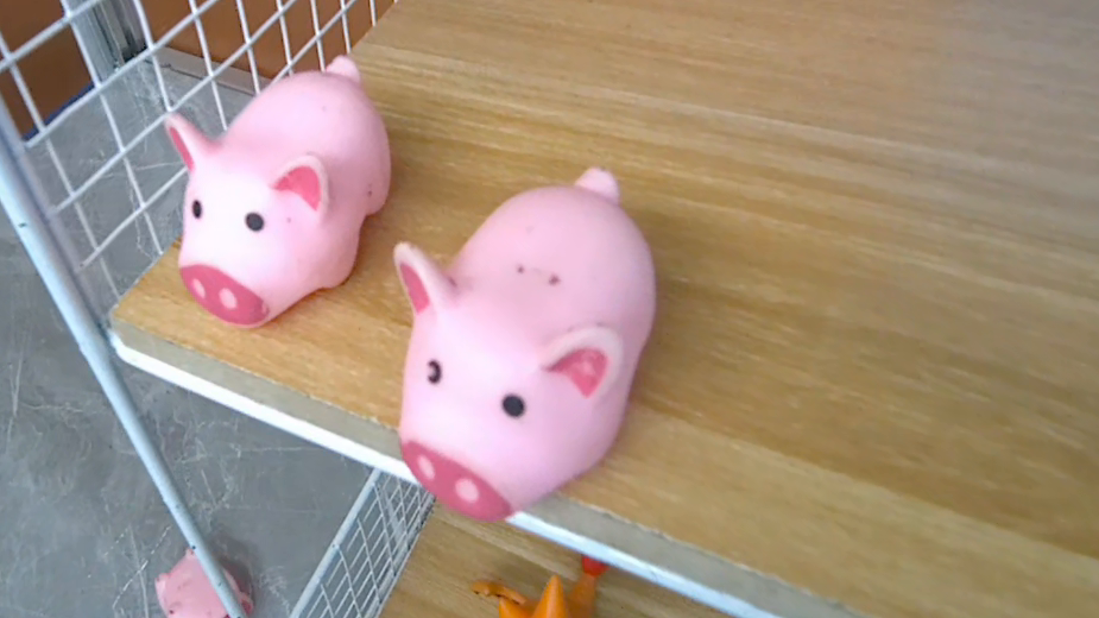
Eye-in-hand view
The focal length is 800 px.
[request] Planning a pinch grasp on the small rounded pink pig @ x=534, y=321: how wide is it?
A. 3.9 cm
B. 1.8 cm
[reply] A.
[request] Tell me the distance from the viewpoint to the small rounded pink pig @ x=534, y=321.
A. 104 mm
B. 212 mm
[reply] A.
